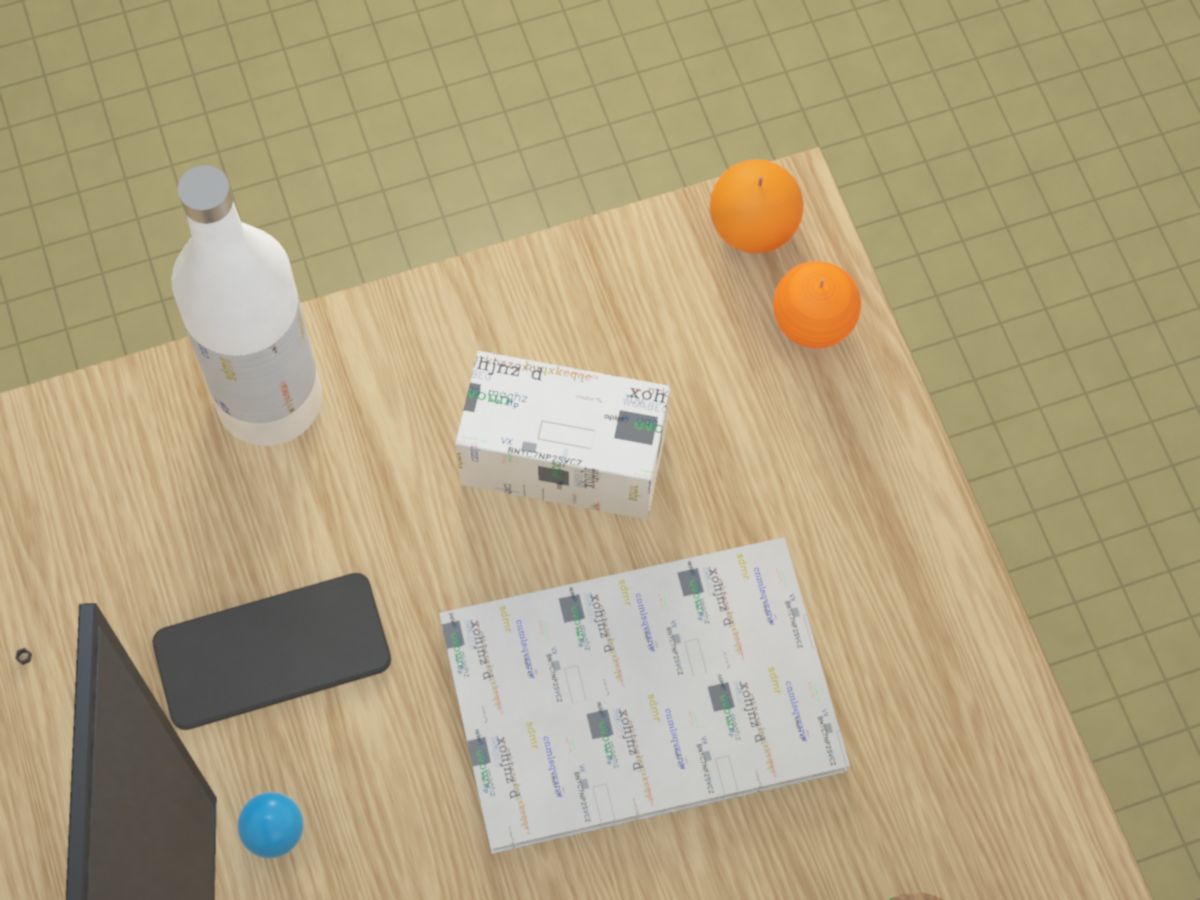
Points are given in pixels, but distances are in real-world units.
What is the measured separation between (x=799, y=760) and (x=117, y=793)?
548 mm

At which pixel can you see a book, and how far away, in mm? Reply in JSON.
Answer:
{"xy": [641, 694], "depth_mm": 1477}

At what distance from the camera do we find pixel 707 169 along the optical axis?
2.494m

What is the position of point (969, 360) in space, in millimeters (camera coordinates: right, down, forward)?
(403, -98, 2405)

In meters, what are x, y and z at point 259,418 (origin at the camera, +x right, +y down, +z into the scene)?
(-0.234, -0.022, 1.516)

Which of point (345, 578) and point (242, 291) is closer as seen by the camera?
point (242, 291)

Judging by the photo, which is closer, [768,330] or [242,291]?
[242,291]

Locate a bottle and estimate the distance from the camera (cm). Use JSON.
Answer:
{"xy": [243, 317], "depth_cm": 138.4}

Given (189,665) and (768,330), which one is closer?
(189,665)

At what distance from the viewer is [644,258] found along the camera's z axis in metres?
1.622

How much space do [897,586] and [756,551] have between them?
0.101 meters

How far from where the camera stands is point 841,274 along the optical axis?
1559 mm

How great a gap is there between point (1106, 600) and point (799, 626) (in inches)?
35.21

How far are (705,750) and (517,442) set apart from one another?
24.1 cm

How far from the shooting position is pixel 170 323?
2412mm

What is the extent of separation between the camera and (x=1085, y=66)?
8.374 feet

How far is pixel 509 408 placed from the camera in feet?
4.896

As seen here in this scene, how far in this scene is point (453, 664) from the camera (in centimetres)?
148.4

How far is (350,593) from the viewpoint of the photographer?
4.954 feet
